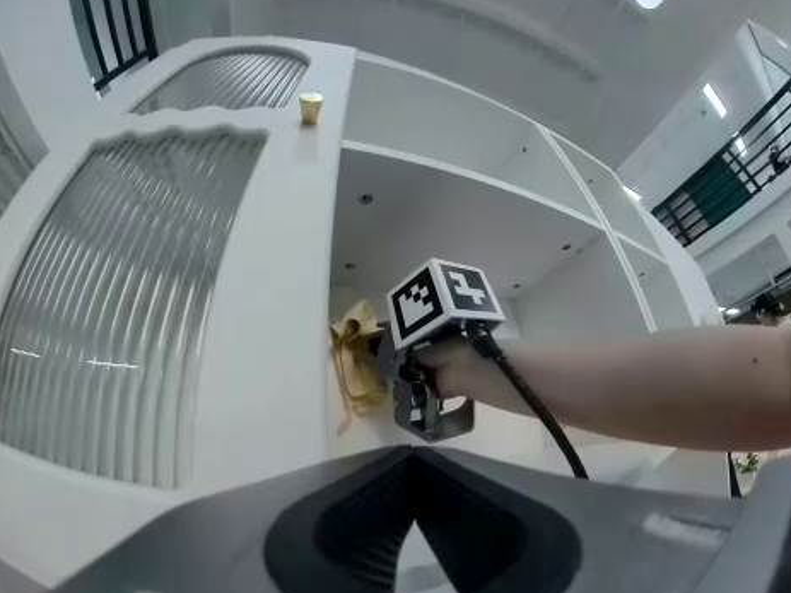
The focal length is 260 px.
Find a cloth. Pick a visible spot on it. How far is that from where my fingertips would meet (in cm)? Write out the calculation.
Where the fingertips would meet: at (428, 435), depth ≈ 11.0 cm
Cloth: at (354, 366), depth ≈ 34.5 cm
Ahead = object depth - fingertip depth = 34.5 - 11.0 = 23.5 cm
Right of the fingertips ≈ -8.5 cm
Down from the fingertips ≈ 1.4 cm
Straight-line distance = √(ahead² + right² + down²) = √(23.5² + (-8.5)² + 1.4²) = 25.0 cm
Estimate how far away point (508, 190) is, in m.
0.26
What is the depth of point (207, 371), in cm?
9.4
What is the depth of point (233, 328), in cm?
10.5
